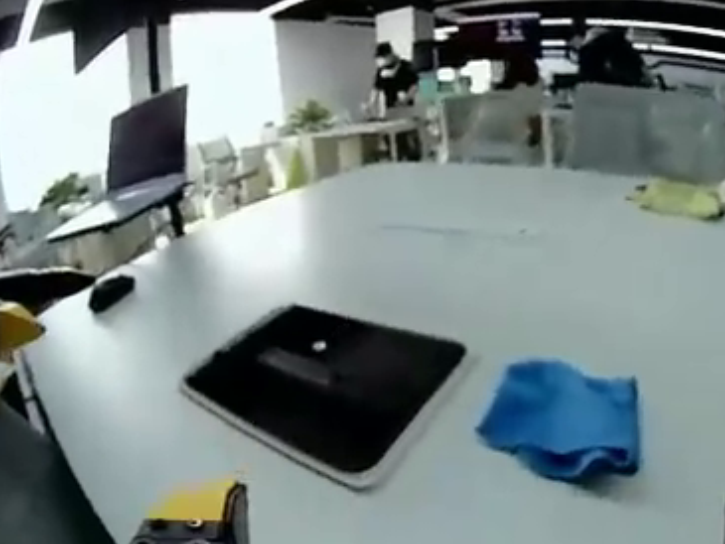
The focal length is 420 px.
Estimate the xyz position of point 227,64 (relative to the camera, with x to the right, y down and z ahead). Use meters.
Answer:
(-2.018, -2.826, 5.113)

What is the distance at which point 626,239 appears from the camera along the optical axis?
0.522m

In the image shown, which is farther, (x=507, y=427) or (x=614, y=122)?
(x=614, y=122)

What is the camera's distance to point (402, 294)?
46.3 centimetres

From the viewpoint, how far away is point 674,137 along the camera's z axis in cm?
88.4

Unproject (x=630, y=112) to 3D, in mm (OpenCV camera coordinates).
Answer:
(721, -477, 945)

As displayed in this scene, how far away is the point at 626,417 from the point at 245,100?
605.2cm

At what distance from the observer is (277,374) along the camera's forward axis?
1.154 ft

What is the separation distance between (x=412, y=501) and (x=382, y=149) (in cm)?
506.3

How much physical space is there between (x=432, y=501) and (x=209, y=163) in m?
4.609

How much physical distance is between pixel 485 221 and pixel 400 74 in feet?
13.213

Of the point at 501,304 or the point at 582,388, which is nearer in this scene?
the point at 582,388

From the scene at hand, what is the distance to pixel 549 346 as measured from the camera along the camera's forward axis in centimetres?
32.6

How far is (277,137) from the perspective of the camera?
4764mm

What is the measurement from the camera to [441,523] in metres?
0.198

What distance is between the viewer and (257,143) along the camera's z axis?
15.823ft

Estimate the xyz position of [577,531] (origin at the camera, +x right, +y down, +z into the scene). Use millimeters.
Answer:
(106, 138, 169)

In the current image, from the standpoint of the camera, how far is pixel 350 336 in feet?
1.274

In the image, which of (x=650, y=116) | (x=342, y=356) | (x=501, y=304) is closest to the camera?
(x=342, y=356)

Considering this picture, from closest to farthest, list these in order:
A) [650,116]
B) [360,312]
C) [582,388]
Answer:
[582,388] → [360,312] → [650,116]

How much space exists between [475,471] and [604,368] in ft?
0.476

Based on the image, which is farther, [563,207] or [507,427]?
[563,207]

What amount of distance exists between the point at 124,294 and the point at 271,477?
52.2cm
